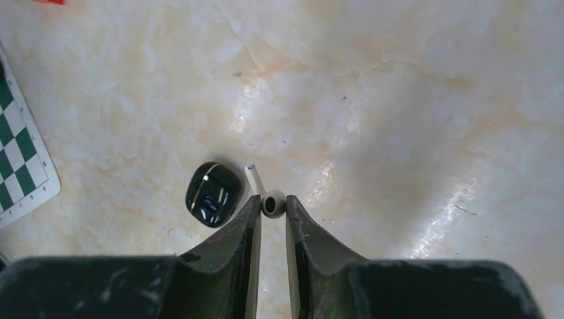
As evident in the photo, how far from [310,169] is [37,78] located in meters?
0.354

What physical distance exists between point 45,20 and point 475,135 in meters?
0.427

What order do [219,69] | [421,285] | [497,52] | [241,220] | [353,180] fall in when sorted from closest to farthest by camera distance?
[421,285] < [241,220] < [497,52] < [353,180] < [219,69]

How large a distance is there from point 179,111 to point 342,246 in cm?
21.8

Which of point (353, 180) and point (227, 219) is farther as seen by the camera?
point (227, 219)

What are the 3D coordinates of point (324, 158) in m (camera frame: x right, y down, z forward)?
(0.031, -0.002, 0.210)

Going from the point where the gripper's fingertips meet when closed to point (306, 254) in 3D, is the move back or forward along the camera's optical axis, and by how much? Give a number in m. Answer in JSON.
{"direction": "back", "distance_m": 0.074}

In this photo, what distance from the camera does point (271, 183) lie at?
0.232 metres

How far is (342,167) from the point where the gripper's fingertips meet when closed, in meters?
0.076

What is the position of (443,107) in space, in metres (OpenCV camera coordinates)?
(0.098, -0.033, 0.174)

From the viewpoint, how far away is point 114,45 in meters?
0.278

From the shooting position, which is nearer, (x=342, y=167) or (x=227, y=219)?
(x=342, y=167)

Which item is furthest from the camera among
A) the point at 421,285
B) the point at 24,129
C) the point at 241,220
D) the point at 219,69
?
the point at 24,129

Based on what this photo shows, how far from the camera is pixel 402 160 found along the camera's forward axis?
0.619 feet

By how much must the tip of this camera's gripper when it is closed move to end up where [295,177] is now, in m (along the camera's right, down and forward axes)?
(0.014, -0.008, 0.073)

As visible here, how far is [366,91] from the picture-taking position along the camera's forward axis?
19.0 cm

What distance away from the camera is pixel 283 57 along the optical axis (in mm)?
210

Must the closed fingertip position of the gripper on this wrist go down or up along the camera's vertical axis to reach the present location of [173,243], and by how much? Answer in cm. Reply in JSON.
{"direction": "down", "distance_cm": 6.3}

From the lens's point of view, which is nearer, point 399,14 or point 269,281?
point 399,14

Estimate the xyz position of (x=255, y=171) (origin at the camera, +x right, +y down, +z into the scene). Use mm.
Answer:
(-21, 8, 230)

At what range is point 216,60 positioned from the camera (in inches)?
9.19

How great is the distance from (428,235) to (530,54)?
11.9 centimetres

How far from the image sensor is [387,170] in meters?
0.194

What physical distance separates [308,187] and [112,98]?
223 mm

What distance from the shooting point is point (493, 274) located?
33 millimetres

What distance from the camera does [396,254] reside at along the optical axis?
0.201 metres

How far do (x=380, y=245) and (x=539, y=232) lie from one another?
0.296 ft
